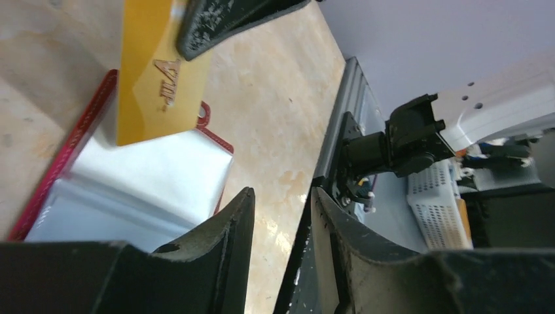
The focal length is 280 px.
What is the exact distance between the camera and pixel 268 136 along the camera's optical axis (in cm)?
30.3

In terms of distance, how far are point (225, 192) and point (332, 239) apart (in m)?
0.163

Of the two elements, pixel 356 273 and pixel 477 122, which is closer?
pixel 356 273

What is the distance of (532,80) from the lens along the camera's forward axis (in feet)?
0.940

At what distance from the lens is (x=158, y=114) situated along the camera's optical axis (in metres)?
0.159

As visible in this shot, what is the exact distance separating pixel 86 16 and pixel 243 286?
0.607 ft

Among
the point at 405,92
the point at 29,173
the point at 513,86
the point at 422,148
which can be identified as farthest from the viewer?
the point at 405,92

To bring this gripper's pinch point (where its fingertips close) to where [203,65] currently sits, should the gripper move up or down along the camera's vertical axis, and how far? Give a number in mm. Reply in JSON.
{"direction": "up", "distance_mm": 73}

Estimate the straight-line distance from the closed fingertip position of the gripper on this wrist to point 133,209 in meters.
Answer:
0.085

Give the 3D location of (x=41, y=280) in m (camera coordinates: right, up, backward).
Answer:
(-0.026, -0.014, -0.031)

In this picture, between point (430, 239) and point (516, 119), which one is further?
point (430, 239)

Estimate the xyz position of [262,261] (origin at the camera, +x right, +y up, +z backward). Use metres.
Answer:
(-0.017, -0.093, -0.251)

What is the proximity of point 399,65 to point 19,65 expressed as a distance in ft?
2.187

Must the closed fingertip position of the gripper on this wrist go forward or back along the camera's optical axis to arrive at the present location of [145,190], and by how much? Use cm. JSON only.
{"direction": "forward", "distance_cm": 2.1}

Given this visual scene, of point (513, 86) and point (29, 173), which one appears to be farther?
point (513, 86)

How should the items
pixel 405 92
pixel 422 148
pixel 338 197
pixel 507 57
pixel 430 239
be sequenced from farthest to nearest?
1. pixel 430 239
2. pixel 405 92
3. pixel 507 57
4. pixel 338 197
5. pixel 422 148

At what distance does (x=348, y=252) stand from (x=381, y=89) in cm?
69.8

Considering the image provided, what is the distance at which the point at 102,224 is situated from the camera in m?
0.150

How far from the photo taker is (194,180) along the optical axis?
0.202 metres

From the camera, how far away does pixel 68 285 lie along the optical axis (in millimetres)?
30

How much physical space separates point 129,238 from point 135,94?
0.262ft

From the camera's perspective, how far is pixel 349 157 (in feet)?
1.402

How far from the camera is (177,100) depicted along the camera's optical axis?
0.163 m

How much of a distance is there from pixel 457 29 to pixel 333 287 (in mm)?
663

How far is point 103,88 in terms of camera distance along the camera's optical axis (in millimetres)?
171

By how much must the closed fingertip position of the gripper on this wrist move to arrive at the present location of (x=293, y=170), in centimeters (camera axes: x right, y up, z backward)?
(1.3, 0.4, -18.1)

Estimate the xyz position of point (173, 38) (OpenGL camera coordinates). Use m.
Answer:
(-0.054, 0.059, -0.139)
